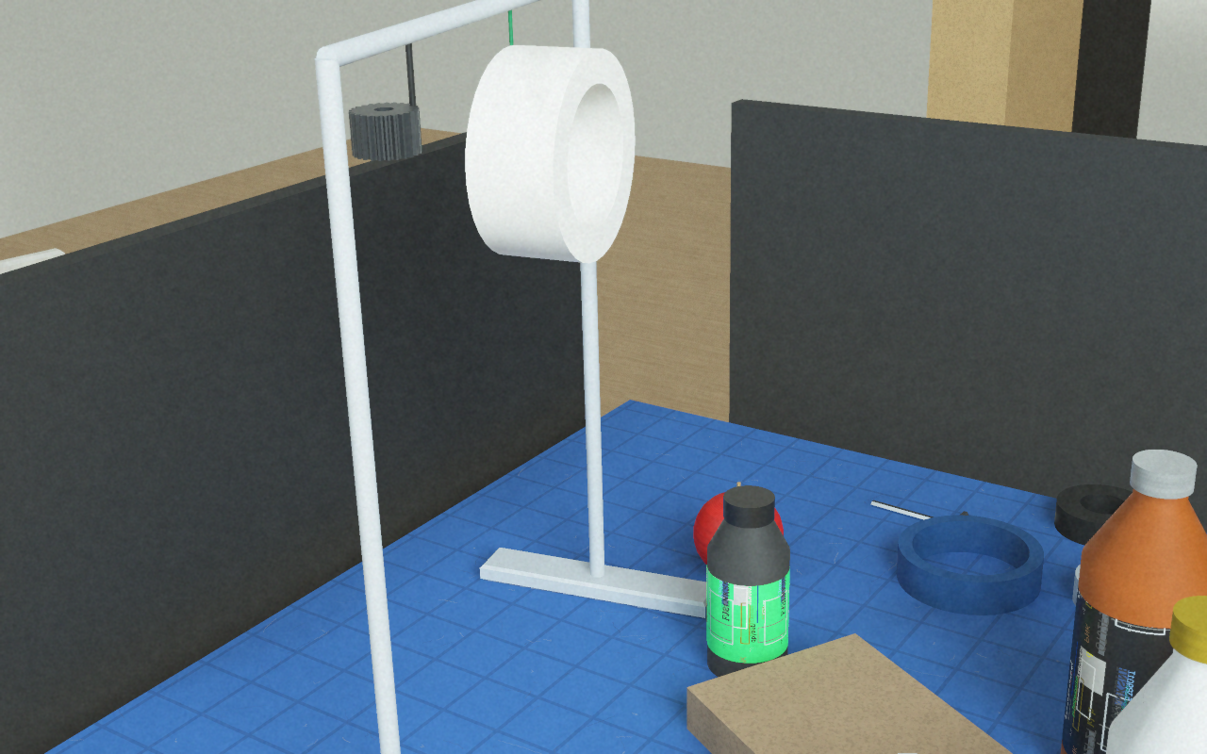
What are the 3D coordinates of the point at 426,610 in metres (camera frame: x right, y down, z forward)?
(-0.116, 0.153, 0.980)

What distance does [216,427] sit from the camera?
964mm

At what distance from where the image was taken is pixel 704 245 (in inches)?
198.53

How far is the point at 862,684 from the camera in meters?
0.835

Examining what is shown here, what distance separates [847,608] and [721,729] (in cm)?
19.0

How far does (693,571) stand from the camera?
1.019 meters

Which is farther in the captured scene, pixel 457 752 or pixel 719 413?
pixel 719 413

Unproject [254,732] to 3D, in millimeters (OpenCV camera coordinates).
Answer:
(-201, 204, 857)

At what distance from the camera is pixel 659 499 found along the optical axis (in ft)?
3.684

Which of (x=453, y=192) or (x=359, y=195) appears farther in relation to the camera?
(x=453, y=192)

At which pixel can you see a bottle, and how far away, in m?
(747, 583), 0.865 m

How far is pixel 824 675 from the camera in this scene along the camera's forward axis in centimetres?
84.5

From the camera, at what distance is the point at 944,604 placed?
962mm

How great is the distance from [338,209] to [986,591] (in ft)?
1.707

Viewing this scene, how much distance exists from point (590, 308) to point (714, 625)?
0.678ft

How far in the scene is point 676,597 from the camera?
0.964 metres

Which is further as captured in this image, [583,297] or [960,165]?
[960,165]

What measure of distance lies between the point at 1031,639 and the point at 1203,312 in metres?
0.410
